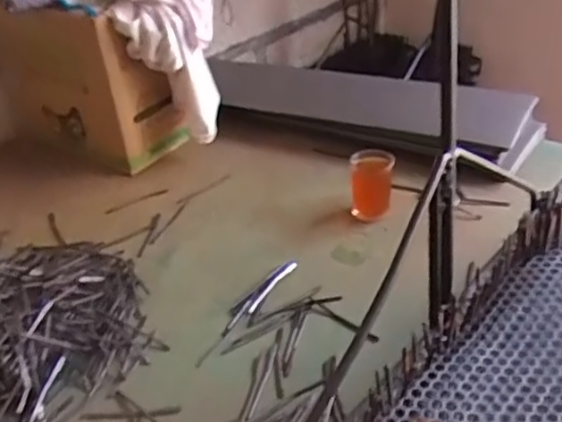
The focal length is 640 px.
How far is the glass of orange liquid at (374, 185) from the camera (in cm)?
82.7
